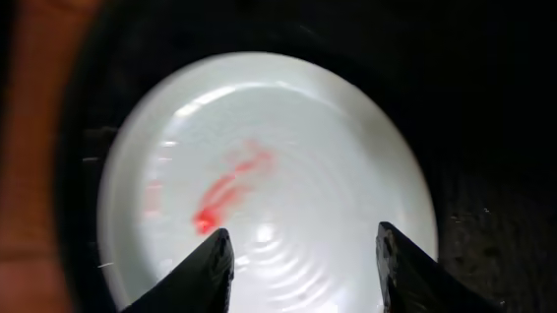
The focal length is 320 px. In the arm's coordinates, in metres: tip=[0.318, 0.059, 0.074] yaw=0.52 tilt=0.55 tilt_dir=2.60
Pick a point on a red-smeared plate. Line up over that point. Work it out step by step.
Red-smeared plate: pixel (268, 184)
Going straight down, the gripper lands at: (335, 208)
Error right in the picture ~ -0.037 m
Error up in the picture ~ 0.011 m
Picture right, in the arm's axes = (cos(yaw), sin(yaw)) = (cos(0.52), sin(0.52)) = (0.868, 0.497)
Picture up, in the arm's axes = (-sin(yaw), cos(yaw)) = (-0.497, 0.868)
Move = error right * picture right + error up * picture up = -0.037 * (0.868, 0.497) + 0.011 * (-0.497, 0.868) = (-0.038, -0.009) m
Goal = tip + move = (0.318, 0.059) + (-0.038, -0.009) = (0.280, 0.050) m
Distance to move = sqrt((-0.038)**2 + (-0.009)**2) = 0.039 m
Already lined up (within 0.02 m)? 0.039 >= 0.02, so no
